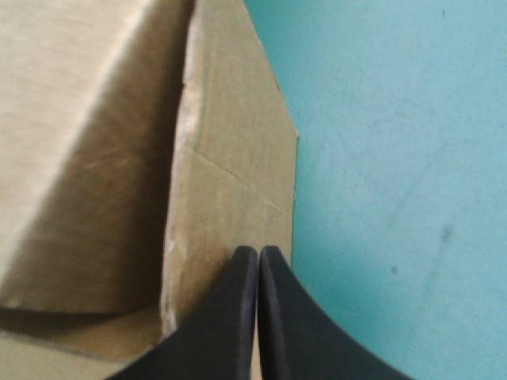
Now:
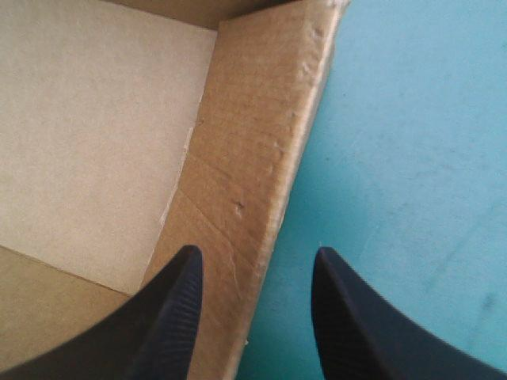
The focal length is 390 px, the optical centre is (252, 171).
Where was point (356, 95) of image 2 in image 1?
[321, 60]
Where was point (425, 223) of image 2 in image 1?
[384, 164]
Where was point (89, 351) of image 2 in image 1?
on the gripper
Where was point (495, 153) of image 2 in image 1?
[442, 100]
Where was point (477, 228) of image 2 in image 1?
[431, 166]
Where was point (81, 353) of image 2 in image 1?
on the gripper
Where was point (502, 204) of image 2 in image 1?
[452, 144]
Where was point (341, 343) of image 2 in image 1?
on the gripper
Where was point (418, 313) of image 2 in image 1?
[382, 246]
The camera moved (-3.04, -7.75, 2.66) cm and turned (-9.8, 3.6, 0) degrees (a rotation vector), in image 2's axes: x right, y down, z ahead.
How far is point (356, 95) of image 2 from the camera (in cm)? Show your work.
Same point in image 1: (321, 60)
Lens distortion: small
Without the rotation = (321, 60) rotated by (9.8, -3.6, 0) degrees = (300, -15)
Shift in y = -15 - 95 = -110 px
Pixels from centre = -15 - 171 = -186 px
Depth = (focal length · move down - pixels from centre · move ahead) / shift = (390 · (-7.75) - (-186) · 2.66) / (-110) = (-3022.5 - (-494.76)) / (-110) = -2527.74 / (-110) = 23.0 cm
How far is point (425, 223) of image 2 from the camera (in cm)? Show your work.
Same point in image 1: (384, 164)
Lens distortion: small
Without the rotation = (384, 164) rotated by (9.8, -3.6, 0) degrees = (359, 97)
Shift in y = 97 - 223 = -126 px
Pixels from centre = 97 - 171 = -74 px
Depth = (focal length · move down - pixels from centre · move ahead) / shift = (390 · (-7.75) - (-74) · 2.66) / (-126) = (-3022.5 - (-196.84)) / (-126) = -2825.66 / (-126) = 22.4 cm
